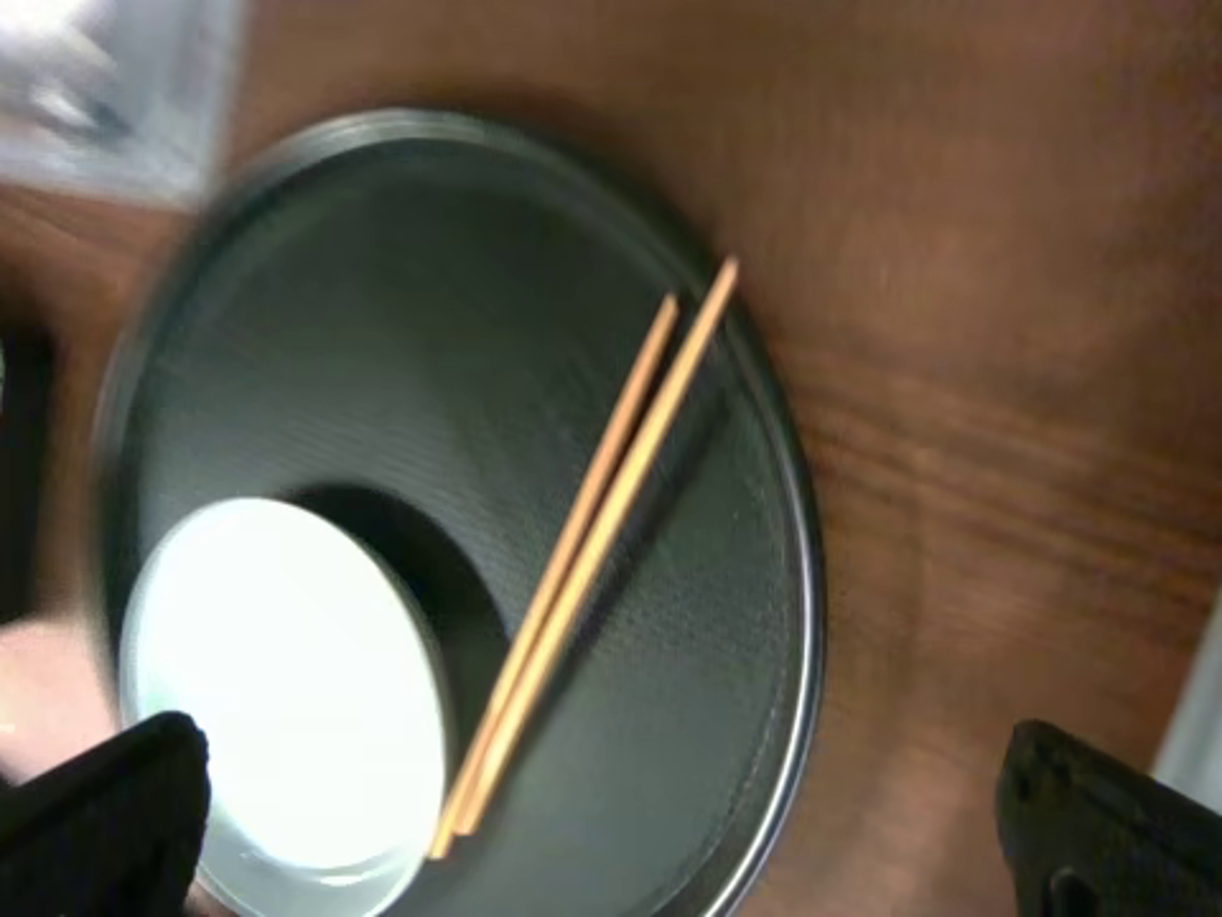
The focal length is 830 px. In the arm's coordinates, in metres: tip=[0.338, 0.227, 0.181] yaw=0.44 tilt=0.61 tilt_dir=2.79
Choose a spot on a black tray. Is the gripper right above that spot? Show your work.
Black tray: pixel (370, 368)
Going straight down, the gripper lands at: (862, 560)
Gap right in the picture ≈ -0.201 m
Gap up in the picture ≈ 0.069 m
Picture right, in the arm's axes = (cos(yaw), sin(yaw)) = (cos(0.44), sin(0.44)) = (0.905, 0.426)
Picture up, in the arm's axes = (-sin(yaw), cos(yaw)) = (-0.426, 0.905)
Move = gap right × picture right + gap up × picture up = -0.201 × (0.905, 0.426) + 0.069 × (-0.426, 0.905) = (-0.211, -0.023) m
New position = tip + move = (0.338, 0.227) + (-0.211, -0.023) = (0.127, 0.204) m
Length of the move = √((-0.211)² + (-0.023)²) = 0.212 m
Lined up (within 0.02 m)? 0.212 ≥ 0.02, so no
